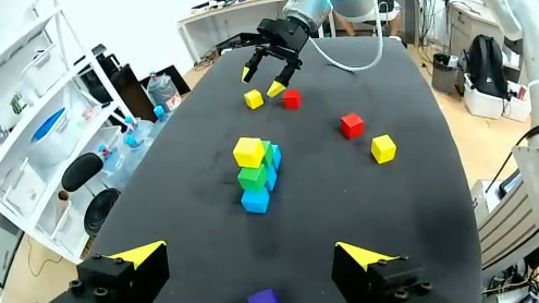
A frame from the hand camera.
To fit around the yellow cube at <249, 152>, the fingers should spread 4.2 cm.
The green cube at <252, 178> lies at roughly 31.1 cm from the camera.
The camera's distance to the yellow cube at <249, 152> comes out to 30.3 cm.
